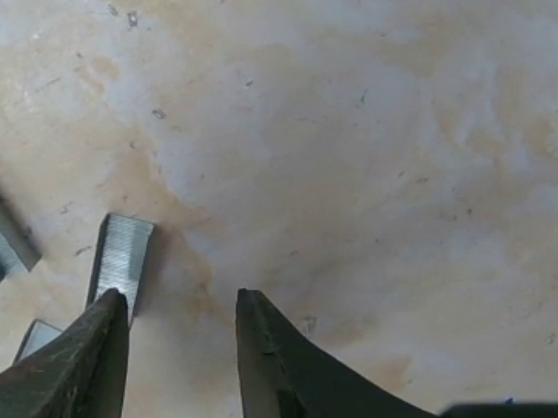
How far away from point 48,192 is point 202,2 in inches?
2.35

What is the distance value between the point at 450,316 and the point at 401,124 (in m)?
0.053

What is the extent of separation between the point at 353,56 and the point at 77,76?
0.063 meters

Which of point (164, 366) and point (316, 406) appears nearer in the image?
point (316, 406)

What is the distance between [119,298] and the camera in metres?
0.132

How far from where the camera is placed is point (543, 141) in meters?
0.147

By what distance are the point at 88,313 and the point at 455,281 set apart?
3.64 inches

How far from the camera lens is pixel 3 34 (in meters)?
0.133

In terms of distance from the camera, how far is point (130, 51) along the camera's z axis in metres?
0.136

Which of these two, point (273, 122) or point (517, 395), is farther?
point (517, 395)

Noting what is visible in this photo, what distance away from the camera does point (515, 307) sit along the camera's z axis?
0.532 feet

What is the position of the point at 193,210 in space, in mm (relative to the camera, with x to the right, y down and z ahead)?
(-21, 0, 150)

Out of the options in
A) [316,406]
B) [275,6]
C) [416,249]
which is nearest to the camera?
[316,406]

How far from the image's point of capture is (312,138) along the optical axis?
14.5 cm

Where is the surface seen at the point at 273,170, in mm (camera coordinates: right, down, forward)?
(-2, -9, 147)

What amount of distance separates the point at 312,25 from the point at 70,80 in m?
0.057

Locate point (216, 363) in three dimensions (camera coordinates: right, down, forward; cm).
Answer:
(-1.7, 4.3, 16.5)

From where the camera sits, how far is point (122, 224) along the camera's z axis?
0.492 ft

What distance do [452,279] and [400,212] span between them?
0.023m

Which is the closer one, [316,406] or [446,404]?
[316,406]

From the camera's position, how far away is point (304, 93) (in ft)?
0.463

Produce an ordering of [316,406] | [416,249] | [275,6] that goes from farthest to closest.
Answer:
[416,249]
[275,6]
[316,406]

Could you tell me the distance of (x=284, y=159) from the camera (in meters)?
0.146
